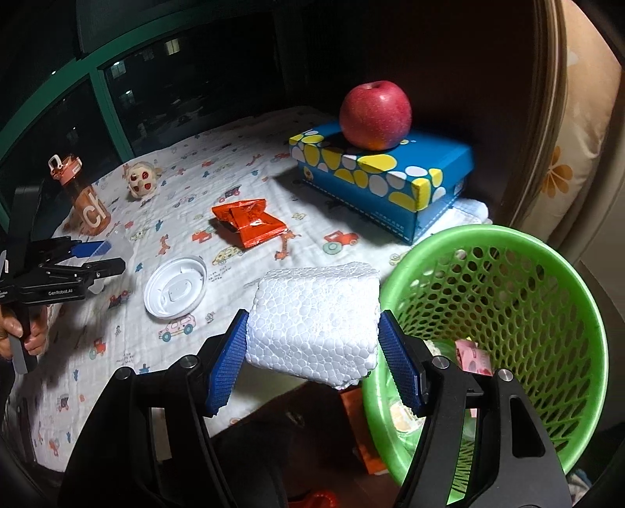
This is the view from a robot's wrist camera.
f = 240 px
camera to the spot at pixel x=360, y=82 distance pls
Answer in millimeters. Just the number.
514

Estimate the real-world distance between the spot at pixel x=360, y=82 and the spot at pixel x=450, y=205. Answer in millimeters. Just the number.
450

Is the spot at pixel x=269, y=118 nearer the camera than the spot at pixel x=428, y=329, or is it the reverse?
spot at pixel x=428, y=329

